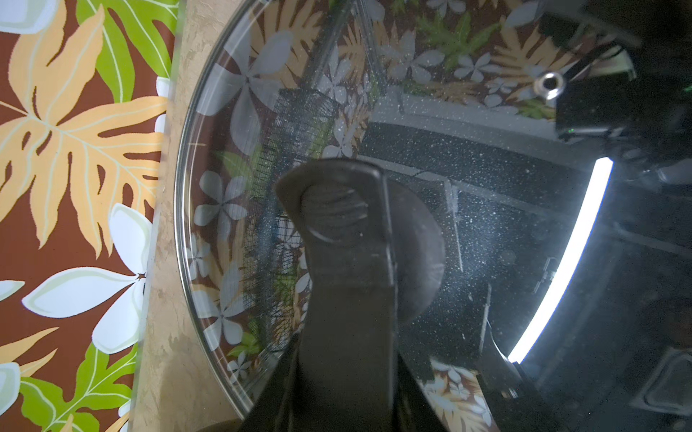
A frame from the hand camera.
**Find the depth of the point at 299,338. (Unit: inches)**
~3.3 in

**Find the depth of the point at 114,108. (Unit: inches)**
~11.5 in

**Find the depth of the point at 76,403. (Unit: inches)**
~13.8 in

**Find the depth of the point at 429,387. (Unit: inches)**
~7.9 in

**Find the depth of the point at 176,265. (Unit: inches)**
~12.8 in

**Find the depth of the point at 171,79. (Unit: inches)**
~13.1 in

